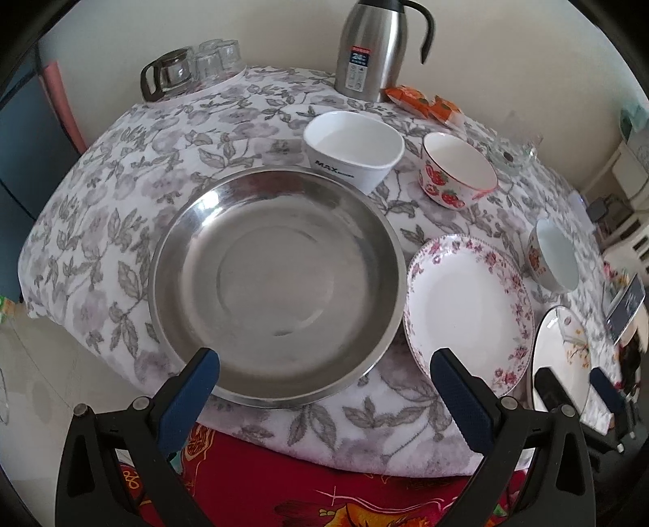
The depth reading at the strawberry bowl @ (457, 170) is 312 mm.
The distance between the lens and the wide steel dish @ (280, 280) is 236 mm.
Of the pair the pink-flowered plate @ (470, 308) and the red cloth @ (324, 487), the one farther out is the pink-flowered plate.
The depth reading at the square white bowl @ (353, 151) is 315 mm.
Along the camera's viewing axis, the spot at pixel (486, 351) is 218 mm out.
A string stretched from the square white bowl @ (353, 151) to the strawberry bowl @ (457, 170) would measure 161 mm.
